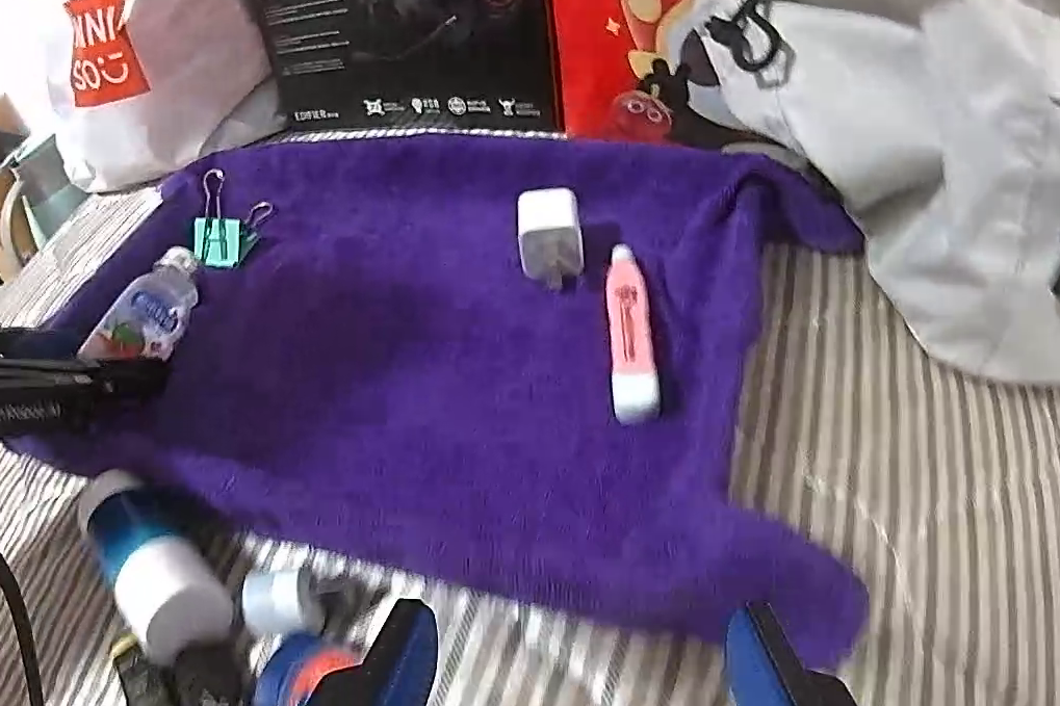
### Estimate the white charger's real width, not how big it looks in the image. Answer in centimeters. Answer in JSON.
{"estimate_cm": 2.7}

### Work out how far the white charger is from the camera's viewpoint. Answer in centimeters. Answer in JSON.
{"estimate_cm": 25.1}

